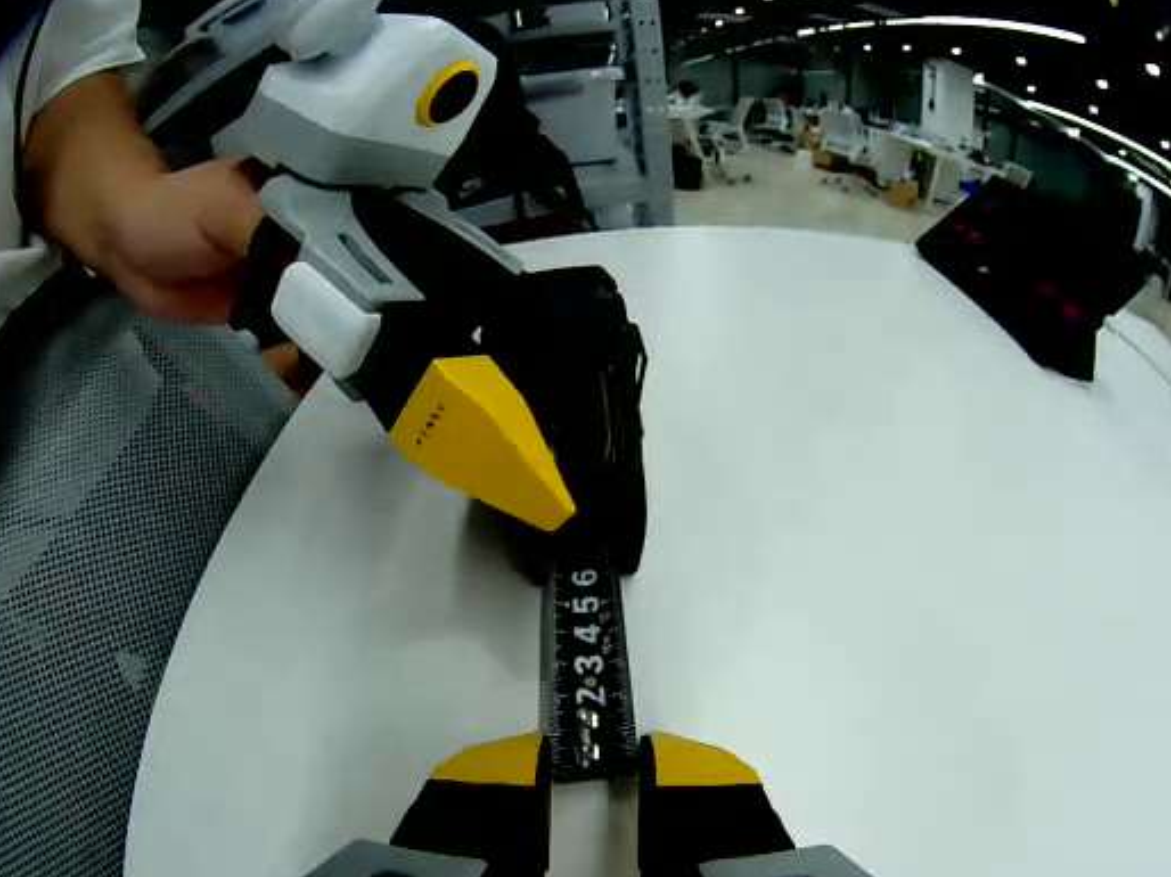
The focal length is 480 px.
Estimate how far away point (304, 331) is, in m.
0.107
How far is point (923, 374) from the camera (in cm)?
22.5
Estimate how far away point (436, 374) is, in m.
0.111
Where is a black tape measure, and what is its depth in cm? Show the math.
Position in the image: (586, 661)
Edge pixels: (546, 673), (627, 664)
Size in pixels = √((627 − 546)² + (673 − 664)²) = 81 px
True size ≈ 2.2 cm
Depth = focal length × true size / size in pixels = 480 × 2.2 / 81 = 13.0 cm
